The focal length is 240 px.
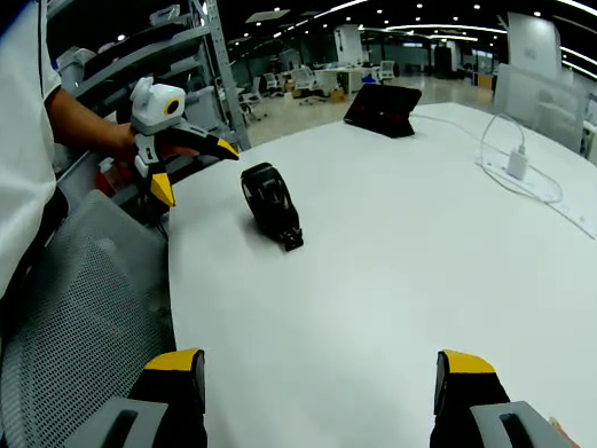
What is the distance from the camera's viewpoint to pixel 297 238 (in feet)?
0.947

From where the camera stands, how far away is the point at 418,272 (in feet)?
0.749

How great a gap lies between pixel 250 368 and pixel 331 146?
48.3 cm

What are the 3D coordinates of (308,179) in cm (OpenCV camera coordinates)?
(1.8, -7.9, 42.5)

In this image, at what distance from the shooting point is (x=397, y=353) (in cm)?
16.9

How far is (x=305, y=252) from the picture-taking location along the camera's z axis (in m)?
0.284

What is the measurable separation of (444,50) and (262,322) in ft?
22.261

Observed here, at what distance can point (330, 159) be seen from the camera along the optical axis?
47.6 centimetres

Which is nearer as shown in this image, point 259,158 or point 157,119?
point 157,119

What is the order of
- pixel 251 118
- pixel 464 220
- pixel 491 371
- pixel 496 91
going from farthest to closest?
1. pixel 251 118
2. pixel 496 91
3. pixel 464 220
4. pixel 491 371

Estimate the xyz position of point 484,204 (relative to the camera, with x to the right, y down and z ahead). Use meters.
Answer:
(0.280, -0.033, 0.290)

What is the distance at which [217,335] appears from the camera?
8.42 inches

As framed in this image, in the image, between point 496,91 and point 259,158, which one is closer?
point 259,158

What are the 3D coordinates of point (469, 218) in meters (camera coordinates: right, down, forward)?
(0.233, -0.010, 0.274)

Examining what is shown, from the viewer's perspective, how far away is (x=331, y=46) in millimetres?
4840

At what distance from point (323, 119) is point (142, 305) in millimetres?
3119

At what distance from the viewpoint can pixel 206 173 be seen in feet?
1.810

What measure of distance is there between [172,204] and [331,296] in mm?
208

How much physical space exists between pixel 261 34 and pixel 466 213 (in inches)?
241.73

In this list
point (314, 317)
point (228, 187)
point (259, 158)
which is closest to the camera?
point (314, 317)

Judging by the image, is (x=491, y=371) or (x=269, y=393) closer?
(x=491, y=371)

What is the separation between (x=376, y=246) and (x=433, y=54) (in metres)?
6.650

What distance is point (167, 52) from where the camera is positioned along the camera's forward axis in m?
0.915
